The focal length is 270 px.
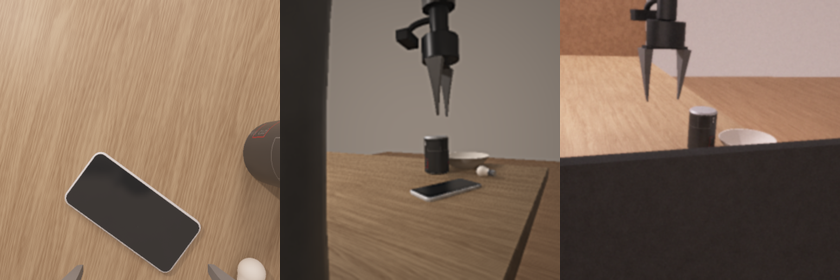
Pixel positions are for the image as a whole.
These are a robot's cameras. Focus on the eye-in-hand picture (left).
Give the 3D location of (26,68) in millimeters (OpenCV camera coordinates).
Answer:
(-132, -83, 319)

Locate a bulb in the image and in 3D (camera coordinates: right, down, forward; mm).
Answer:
(250, 273), at (121, 145, 293)

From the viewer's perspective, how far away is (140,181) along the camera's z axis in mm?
312

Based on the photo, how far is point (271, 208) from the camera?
1.057 ft

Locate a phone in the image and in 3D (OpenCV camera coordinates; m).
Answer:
(132, 212), at (-0.008, 0.083, 0.311)

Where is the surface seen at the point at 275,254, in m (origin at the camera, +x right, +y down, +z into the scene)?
(0.162, 0.136, 0.321)

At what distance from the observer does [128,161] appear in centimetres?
32.0

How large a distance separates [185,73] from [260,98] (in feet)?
0.306

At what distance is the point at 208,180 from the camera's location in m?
0.321

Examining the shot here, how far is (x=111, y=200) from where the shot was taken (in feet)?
1.019

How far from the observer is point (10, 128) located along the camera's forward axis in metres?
0.318

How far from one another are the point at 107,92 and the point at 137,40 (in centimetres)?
7.0

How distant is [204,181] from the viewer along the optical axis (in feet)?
1.054

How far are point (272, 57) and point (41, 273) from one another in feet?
1.220

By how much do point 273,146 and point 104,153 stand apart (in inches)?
6.90

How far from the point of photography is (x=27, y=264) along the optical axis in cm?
31.6
